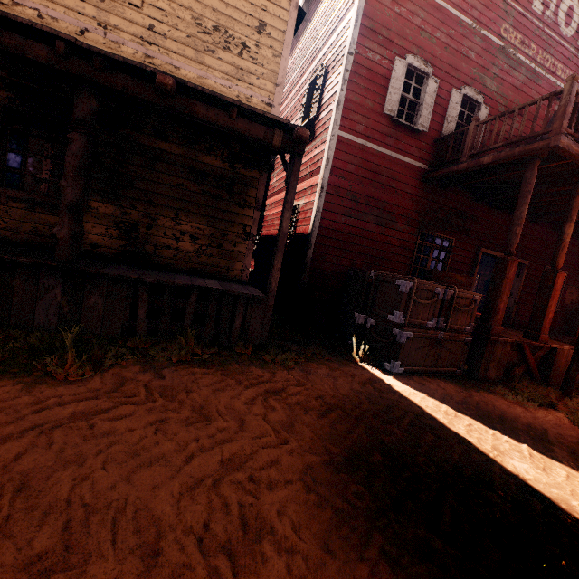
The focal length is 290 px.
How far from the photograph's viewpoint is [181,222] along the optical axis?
619cm

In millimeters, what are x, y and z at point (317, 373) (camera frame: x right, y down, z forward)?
(458, 1345, 4652)

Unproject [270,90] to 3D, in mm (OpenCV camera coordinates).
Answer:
(-408, -4393, 6375)

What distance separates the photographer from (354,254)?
786 centimetres

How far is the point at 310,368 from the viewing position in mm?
4789

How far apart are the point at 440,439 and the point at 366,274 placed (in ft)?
11.8

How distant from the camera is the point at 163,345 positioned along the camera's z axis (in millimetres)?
4316

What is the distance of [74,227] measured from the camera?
4.07 metres

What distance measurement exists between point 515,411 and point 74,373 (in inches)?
248

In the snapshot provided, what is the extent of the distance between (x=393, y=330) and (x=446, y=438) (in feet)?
7.31

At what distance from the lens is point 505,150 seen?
6.13m

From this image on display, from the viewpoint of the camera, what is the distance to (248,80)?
6.19m

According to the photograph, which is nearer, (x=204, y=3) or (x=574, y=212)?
(x=204, y=3)

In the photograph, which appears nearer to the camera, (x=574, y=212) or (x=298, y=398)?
(x=298, y=398)

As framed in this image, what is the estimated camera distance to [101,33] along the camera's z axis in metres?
5.24

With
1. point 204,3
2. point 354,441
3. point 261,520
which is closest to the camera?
point 261,520

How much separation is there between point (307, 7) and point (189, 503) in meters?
14.8

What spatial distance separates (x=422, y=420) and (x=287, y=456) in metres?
2.16

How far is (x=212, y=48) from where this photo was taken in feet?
19.3

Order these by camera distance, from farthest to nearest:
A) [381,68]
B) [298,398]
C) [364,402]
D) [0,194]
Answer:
[381,68] → [0,194] → [364,402] → [298,398]

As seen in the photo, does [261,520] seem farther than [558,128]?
No

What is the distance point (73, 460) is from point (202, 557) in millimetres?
1200

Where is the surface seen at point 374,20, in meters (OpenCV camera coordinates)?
(2.07, -6.53, 7.02)
